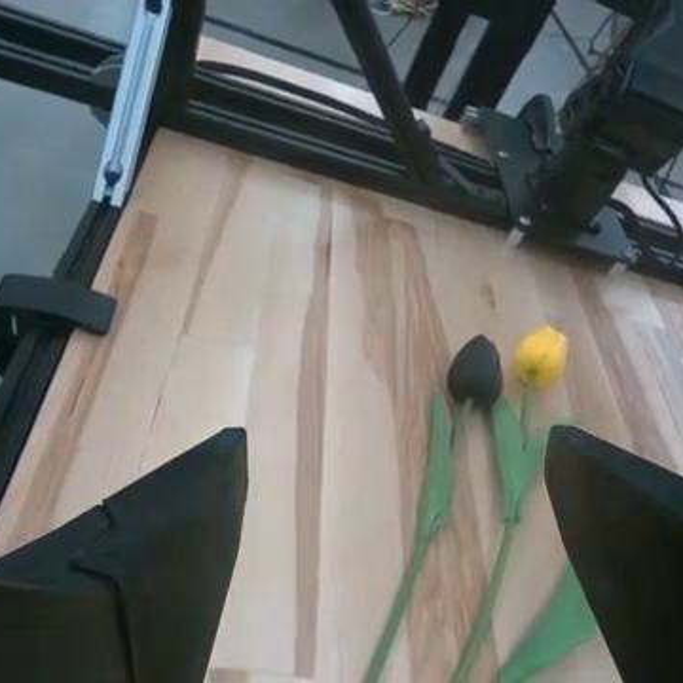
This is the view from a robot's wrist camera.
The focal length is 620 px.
the yellow tulip horizontal side vs hand:
Right.
the yellow tulip along-axis offset from the jaw tips:
28 cm.
